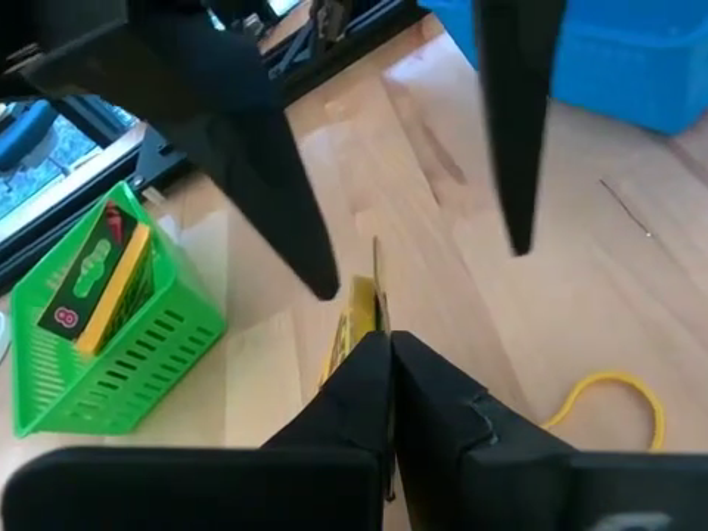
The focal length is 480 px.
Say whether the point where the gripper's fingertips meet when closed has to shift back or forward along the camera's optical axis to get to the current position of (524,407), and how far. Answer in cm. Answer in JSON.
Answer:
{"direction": "forward", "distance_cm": 6.6}

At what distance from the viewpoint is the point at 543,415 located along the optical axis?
170 mm

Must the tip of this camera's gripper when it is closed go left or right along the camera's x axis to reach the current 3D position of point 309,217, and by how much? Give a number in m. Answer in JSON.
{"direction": "left", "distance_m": 0.018}

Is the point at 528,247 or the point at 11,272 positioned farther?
the point at 11,272

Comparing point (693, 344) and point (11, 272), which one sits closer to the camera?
point (693, 344)

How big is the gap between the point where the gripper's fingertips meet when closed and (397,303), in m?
0.121

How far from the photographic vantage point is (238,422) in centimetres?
23.7

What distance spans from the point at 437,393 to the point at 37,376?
28.0cm

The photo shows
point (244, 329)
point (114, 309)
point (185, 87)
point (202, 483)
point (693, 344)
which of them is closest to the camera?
point (202, 483)

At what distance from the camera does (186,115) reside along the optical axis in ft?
0.333

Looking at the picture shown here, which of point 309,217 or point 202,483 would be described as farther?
point 309,217

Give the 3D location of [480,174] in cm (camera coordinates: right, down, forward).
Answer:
(6.5, -4.7, 25.0)

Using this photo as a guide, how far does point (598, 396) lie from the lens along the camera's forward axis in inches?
6.52

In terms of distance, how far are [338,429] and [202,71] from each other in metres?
0.081

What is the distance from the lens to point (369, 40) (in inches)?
14.69

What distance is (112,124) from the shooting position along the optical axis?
194.3cm

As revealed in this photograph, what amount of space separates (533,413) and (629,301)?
0.055 m

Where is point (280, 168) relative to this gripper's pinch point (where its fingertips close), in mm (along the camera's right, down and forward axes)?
(-25, -44, 9)

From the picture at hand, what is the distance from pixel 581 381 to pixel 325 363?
0.370 ft

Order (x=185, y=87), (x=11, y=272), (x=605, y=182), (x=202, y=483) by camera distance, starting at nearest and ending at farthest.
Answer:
(x=202, y=483)
(x=185, y=87)
(x=605, y=182)
(x=11, y=272)

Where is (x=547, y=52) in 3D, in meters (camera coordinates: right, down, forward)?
(0.036, -0.040, 0.090)

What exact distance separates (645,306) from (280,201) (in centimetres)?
14.0

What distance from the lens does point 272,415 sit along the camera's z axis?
0.753ft

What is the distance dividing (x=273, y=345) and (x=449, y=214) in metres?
0.115

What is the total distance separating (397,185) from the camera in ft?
0.909

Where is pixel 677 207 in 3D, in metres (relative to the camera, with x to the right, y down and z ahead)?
(0.126, -0.023, 0.189)

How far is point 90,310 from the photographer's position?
0.225 metres
